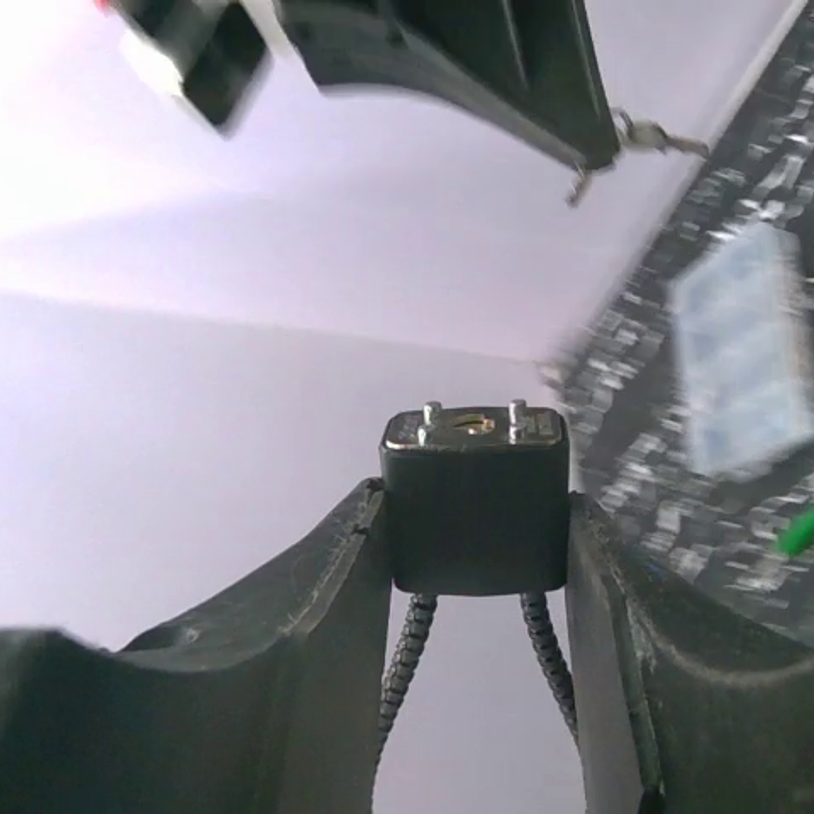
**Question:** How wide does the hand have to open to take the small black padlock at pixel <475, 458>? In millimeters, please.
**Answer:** Close to 32 mm.

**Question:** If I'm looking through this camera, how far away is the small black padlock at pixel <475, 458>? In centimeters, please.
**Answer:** Close to 12.5 cm.

